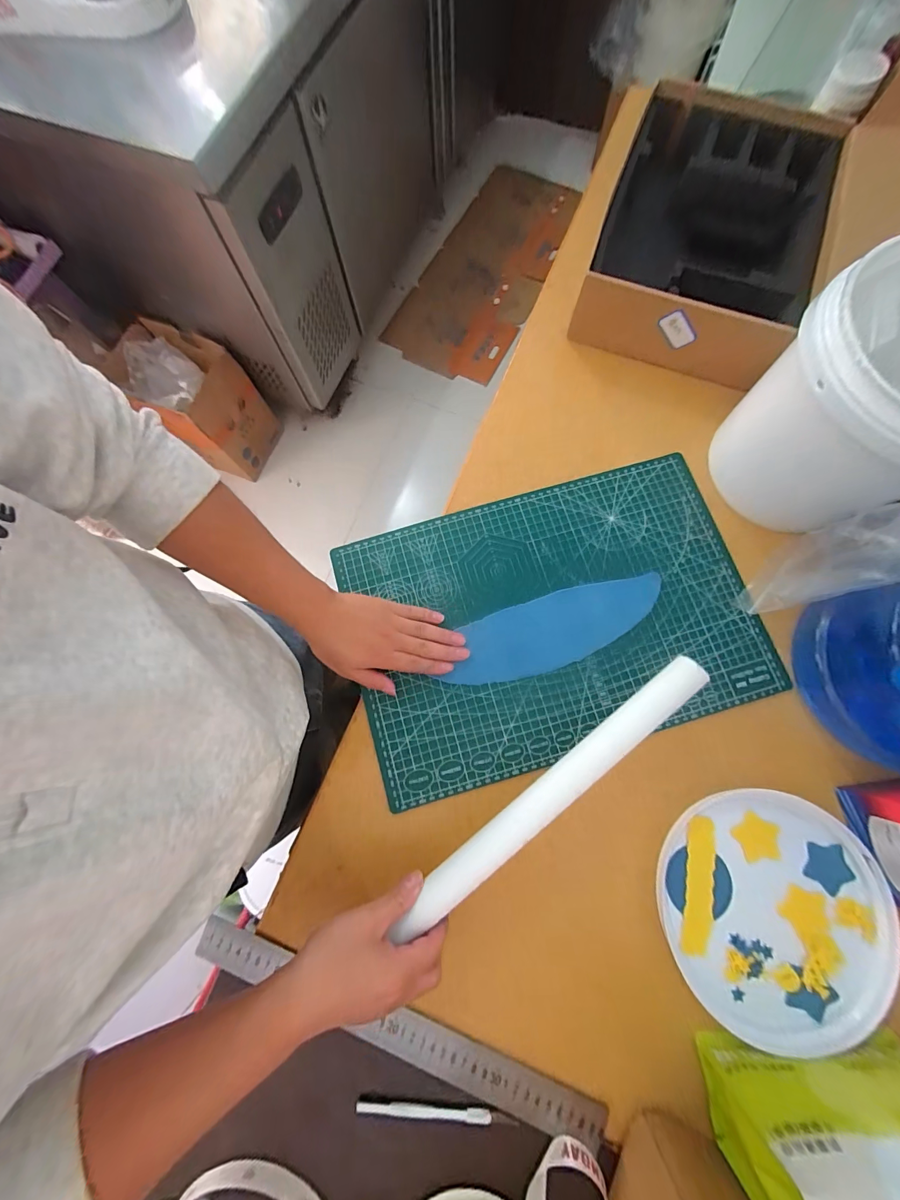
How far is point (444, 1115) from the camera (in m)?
0.347
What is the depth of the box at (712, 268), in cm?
51.6
